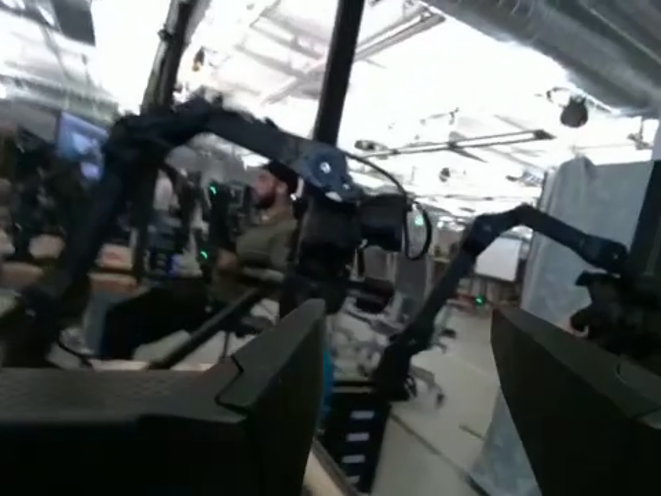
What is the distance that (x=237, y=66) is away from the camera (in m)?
4.053

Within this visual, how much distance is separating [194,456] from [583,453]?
57 mm

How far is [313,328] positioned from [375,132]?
407.9cm

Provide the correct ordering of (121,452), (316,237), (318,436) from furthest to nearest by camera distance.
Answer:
(318,436) > (316,237) > (121,452)

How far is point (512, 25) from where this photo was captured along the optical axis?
2.276 metres

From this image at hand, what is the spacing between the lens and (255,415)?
0.061m

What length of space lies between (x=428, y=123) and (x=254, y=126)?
3604 mm

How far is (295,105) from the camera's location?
409.4cm

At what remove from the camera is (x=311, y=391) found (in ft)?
0.284

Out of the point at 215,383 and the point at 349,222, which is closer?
the point at 215,383

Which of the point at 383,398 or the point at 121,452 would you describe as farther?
the point at 383,398

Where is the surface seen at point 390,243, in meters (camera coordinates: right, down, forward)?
(0.080, -0.006, 0.583)

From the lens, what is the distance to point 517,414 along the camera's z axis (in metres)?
0.088

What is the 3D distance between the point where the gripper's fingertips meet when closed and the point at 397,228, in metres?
0.472

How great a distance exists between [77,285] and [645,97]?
10.064 feet

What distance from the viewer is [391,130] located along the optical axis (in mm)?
4001

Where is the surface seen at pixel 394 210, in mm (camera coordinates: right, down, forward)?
(84, -49, 577)

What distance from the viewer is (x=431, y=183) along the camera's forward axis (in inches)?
154.64

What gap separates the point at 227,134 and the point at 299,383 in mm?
557

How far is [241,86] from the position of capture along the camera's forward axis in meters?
4.039

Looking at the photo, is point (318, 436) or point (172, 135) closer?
point (172, 135)

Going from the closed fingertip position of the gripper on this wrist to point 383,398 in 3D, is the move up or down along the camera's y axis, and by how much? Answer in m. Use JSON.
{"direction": "down", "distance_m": 0.269}

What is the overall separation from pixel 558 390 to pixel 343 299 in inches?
19.21

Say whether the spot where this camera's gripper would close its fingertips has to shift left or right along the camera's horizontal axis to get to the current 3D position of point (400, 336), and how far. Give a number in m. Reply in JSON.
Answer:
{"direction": "right", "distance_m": 0.120}

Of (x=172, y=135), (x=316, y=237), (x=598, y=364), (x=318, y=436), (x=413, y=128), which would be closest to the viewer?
(x=598, y=364)

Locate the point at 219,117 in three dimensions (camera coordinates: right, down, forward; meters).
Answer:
(-0.142, -0.169, 0.596)

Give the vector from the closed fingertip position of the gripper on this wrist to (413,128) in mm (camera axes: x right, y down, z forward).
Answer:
(736, -1092, 3864)
